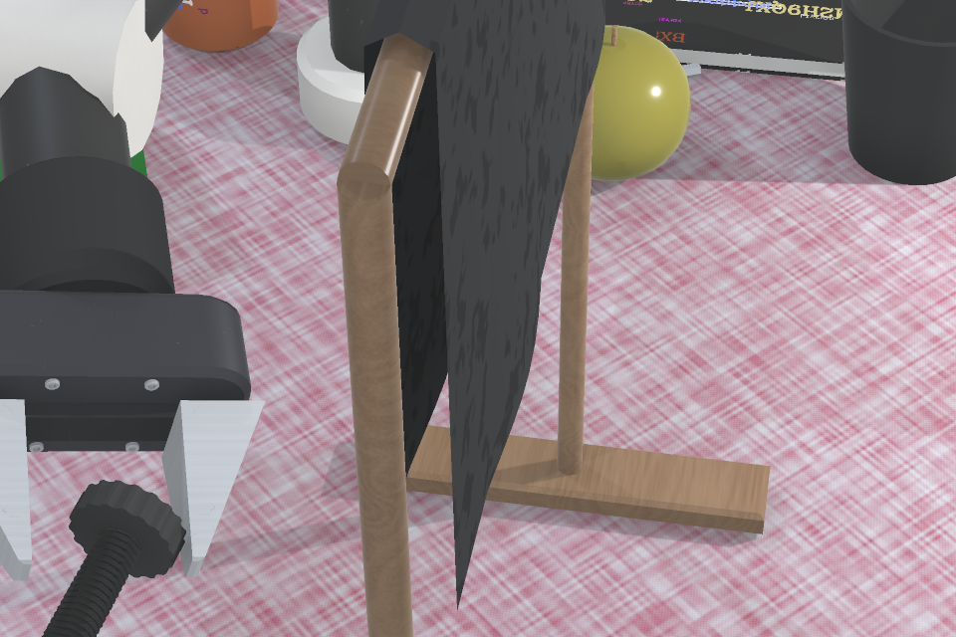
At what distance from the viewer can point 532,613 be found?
0.88m

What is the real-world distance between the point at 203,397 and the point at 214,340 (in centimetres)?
2.0

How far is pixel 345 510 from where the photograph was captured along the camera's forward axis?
922 mm

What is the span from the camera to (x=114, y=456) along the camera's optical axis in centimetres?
94.4

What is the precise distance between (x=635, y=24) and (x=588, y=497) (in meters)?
0.32

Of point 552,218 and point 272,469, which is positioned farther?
point 272,469

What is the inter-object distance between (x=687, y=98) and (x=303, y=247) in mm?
189

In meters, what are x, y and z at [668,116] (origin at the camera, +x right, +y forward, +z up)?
(0.086, 1.031, 0.091)

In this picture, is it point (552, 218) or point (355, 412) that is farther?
point (552, 218)

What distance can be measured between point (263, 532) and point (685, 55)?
360 mm

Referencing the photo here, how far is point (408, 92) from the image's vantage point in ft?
1.42

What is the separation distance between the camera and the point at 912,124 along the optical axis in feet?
3.39

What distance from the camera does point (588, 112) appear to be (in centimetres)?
79.1

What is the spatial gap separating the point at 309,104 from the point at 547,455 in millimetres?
251

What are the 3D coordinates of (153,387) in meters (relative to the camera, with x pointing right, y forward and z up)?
(-0.111, 0.783, -0.024)

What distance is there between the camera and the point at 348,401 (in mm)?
966

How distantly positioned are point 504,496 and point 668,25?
1.052ft

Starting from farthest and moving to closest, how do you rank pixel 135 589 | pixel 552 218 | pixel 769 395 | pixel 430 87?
pixel 769 395, pixel 135 589, pixel 552 218, pixel 430 87

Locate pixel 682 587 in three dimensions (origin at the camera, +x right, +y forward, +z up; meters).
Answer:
(0.080, 0.890, -0.105)

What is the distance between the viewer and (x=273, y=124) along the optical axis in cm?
110.2

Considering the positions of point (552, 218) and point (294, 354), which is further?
point (294, 354)

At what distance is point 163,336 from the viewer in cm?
78.7

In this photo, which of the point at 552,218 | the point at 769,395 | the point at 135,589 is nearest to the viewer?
the point at 552,218
